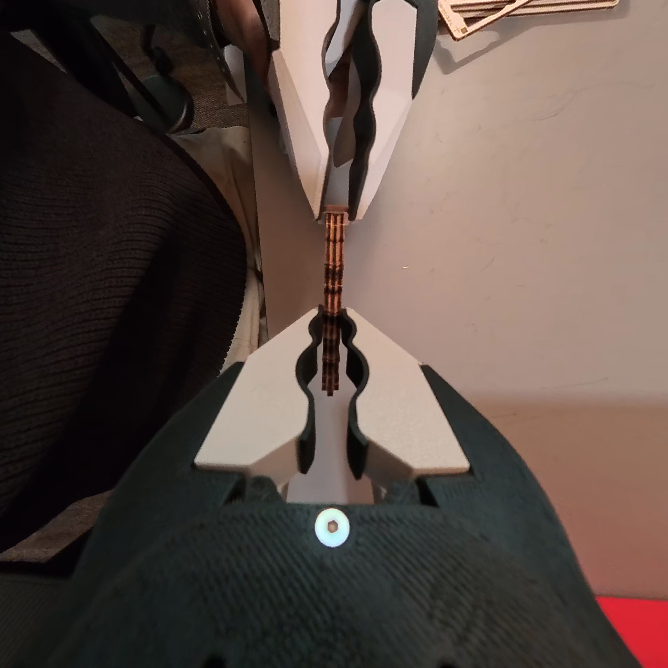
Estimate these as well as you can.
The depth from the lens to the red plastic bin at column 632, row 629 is 17.3 centimetres.
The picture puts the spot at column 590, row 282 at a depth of 21.1 centimetres.
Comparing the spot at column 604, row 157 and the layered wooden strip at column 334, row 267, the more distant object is the spot at column 604, row 157.
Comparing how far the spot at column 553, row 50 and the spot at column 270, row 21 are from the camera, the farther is the spot at column 553, row 50.
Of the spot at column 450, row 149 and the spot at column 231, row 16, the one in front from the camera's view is the spot at column 231, row 16.
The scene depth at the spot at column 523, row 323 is 21.4 centimetres.
